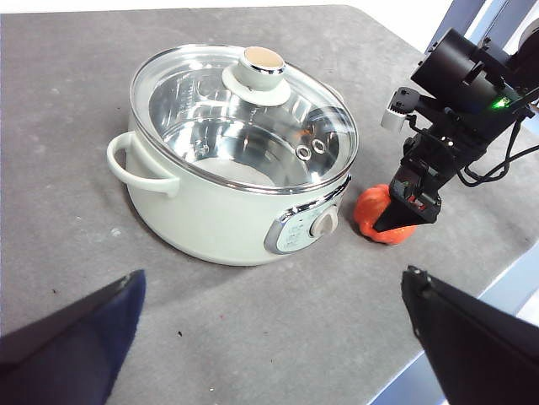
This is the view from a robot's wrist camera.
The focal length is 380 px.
fingertip-to-lid at pixel (x=238, y=139) lateral offset	left: 0.05 metres
the orange pumpkin at pixel (x=373, y=200) distance from fingertips	0.38 metres
the lid at pixel (x=238, y=139) forward distance from tips along the gripper's pointing direction	0.39 metres
